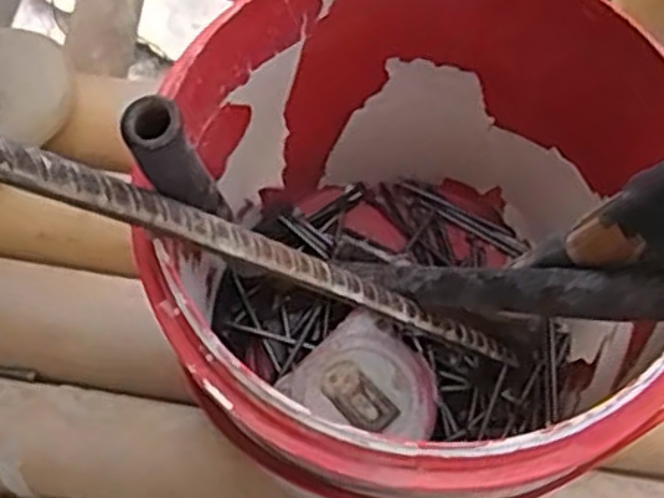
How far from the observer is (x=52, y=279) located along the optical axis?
46.3 centimetres

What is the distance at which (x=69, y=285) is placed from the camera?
462 millimetres

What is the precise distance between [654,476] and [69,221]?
33.2cm

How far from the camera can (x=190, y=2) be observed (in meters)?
1.36

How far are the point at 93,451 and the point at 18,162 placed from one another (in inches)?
9.80

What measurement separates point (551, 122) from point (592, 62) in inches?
1.73

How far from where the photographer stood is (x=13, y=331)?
45.6 centimetres

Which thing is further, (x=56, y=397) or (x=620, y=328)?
(x=56, y=397)

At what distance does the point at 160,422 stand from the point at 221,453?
1.32 inches

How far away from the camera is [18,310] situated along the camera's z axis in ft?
1.50

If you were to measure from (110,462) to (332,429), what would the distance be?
0.735 feet

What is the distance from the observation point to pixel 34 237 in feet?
1.55

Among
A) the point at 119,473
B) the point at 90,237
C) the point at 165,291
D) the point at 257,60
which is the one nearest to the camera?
the point at 165,291

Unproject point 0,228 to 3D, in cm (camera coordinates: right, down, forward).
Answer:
(-18.1, -1.1, 47.3)

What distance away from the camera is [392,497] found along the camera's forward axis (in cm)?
29.6

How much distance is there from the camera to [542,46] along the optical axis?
0.33 metres

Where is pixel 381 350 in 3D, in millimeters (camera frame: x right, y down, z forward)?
(22, 45, 395)

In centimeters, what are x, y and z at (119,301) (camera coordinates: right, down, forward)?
(-11.1, 2.8, 45.6)

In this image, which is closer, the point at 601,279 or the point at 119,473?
the point at 601,279

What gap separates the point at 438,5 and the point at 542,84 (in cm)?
5.1

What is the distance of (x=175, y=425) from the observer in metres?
0.43

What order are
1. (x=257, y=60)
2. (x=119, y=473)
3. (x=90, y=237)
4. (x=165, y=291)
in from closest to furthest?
(x=165, y=291) → (x=257, y=60) → (x=119, y=473) → (x=90, y=237)

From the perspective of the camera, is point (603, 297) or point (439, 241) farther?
point (439, 241)
